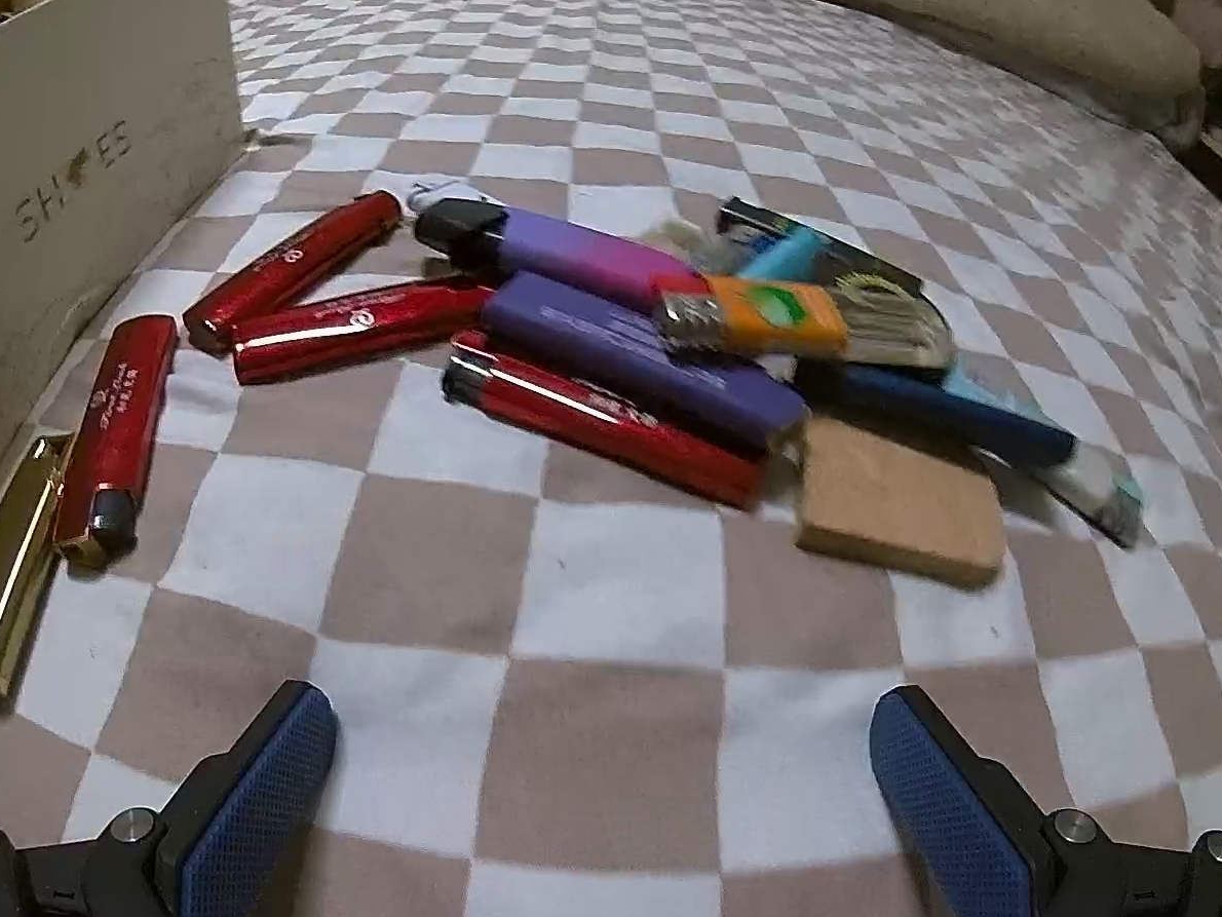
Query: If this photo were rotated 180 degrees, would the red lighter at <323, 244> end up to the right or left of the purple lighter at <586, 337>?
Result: Right.
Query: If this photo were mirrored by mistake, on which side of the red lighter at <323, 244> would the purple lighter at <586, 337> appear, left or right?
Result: Left.
